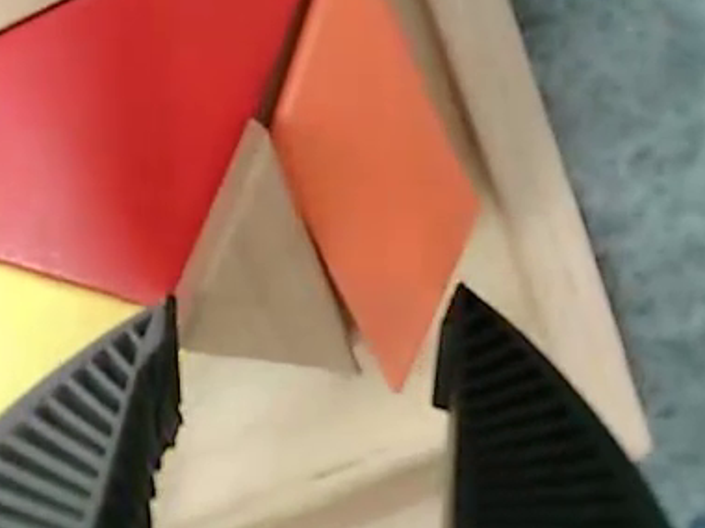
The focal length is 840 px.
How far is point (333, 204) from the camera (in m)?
0.12
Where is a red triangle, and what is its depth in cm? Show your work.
Pixel: (65, 147)
Endpoints: (29, 20), (163, 293)
Apparent size = sqrt((163 - 29)^2 + (293 - 20)^2) = 304 px
Physical size: about 4.3 cm
Depth = focal length * physical size / apparent size = 840 * 4.3 / 304 = 11.9 cm
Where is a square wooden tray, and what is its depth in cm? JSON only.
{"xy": [303, 477], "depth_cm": 14.5}
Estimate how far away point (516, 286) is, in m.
0.14
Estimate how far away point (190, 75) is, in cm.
11.3
